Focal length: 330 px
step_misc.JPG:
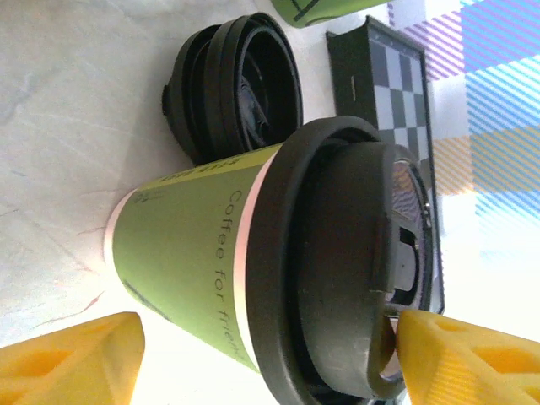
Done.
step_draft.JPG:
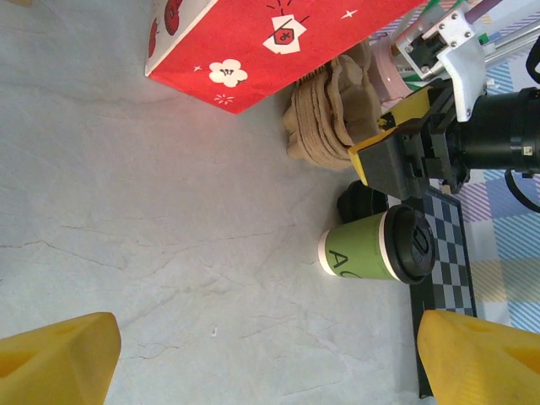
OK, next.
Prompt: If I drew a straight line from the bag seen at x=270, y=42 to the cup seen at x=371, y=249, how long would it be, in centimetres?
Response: ~23.0 centimetres

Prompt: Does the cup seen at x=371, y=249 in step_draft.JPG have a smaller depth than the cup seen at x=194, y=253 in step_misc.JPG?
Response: No

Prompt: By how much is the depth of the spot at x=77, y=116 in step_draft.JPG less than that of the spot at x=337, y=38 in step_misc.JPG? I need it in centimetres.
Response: 4.2 centimetres

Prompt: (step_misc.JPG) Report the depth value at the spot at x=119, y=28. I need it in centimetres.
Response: ~15.9 centimetres

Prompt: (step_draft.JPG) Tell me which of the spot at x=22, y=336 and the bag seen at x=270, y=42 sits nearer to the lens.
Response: The spot at x=22, y=336

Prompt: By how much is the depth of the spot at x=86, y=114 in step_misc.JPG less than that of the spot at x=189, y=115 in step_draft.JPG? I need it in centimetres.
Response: 19.3 centimetres

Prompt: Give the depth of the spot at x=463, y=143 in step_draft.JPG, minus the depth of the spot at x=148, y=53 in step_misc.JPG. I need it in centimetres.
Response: 7.6 centimetres

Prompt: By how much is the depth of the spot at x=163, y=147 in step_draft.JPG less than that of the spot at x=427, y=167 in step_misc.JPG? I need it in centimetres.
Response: 10.7 centimetres

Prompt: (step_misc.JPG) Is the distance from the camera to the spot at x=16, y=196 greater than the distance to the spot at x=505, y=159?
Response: No

